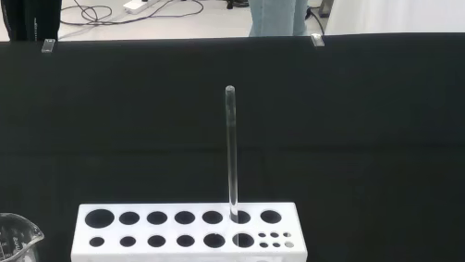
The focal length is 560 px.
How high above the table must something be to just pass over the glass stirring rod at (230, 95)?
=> It reaches 24.4 cm.
